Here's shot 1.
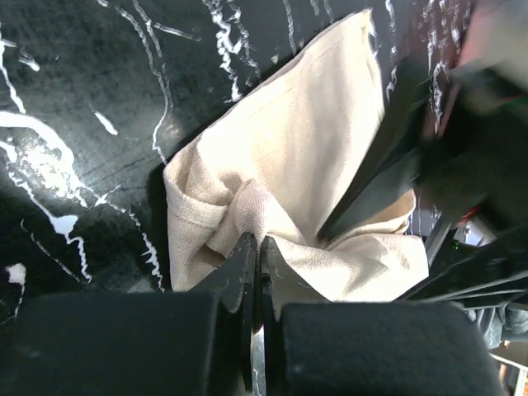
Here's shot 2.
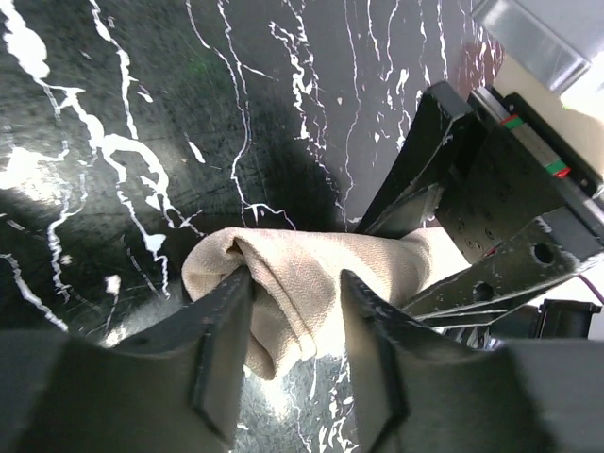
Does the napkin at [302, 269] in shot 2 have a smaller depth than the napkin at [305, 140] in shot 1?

yes

